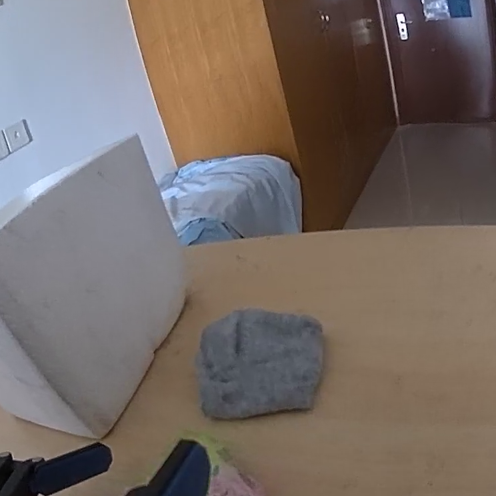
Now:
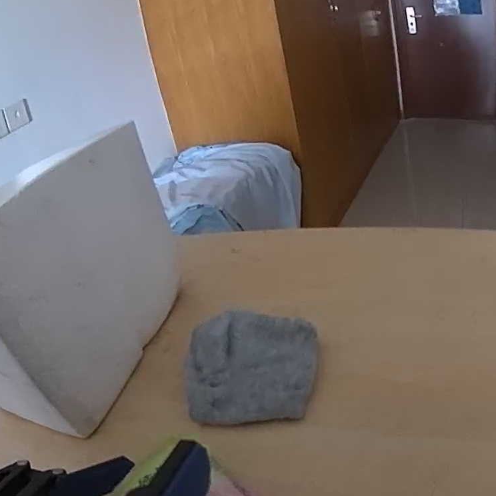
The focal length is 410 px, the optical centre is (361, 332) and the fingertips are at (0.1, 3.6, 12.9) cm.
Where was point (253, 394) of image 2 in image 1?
[262, 388]
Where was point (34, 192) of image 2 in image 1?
[46, 202]
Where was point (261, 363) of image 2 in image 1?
[269, 358]
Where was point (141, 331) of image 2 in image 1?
[152, 335]
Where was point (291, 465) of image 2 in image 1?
[299, 454]
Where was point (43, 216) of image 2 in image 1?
[55, 226]
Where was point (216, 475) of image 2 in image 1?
[222, 469]
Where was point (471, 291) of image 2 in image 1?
[468, 283]
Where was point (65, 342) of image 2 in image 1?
[79, 346]
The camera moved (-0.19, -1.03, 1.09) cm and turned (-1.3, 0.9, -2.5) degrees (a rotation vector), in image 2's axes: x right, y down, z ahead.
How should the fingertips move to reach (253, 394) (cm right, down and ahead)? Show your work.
In image 1: (262, 388)
Lens distortion: small
With the camera's turn undone = (262, 388) rotated by (1.3, -0.9, 2.5) degrees = (253, 374)
Parallax in y = 374 - 394 = -20 px
Pixels from centre = 374 - 332 = 42 px
Depth = (focal length * move down - pixels from centre * move ahead) / parallax = (410 * (-1.03) - 42 * 1.09) / (-20) = (-422.3 - 45.78) / (-20) = -468.08 / (-20) = 23.4 cm
Right of the camera ~ -6.4 cm
Down from the camera ~ 3.6 cm
From the fingertips = (right, down, depth) - fingertips = (-6.4, 3.6, 23.4) - (0.1, 3.6, 12.9) = (-6.5, 0.0, 10.5) cm
Would closing now pinch that exact spot? no
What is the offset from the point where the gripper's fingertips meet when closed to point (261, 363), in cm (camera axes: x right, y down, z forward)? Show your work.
In image 1: (269, 358)
Lens distortion: small
With the camera's turn undone = (269, 358) rotated by (1.3, -0.9, 2.5) degrees = (261, 345)
Parallax in y = 345 - 363 = -18 px
Pixels from centre = 345 - 332 = 13 px
Depth = (focal length * move down - pixels from centre * move ahead) / parallax = (410 * (-1.03) - 13 * 1.09) / (-18) = (-422.3 - 14.17) / (-18) = -436.47 / (-18) = 24.2 cm
Right of the camera ~ -6.1 cm
Down from the camera ~ 1.9 cm
From the fingertips = (right, down, depth) - fingertips = (-6.1, 1.9, 24.2) - (0.1, 3.6, 12.9) = (-6.2, -1.7, 11.3) cm
Would closing now pinch that exact spot? no
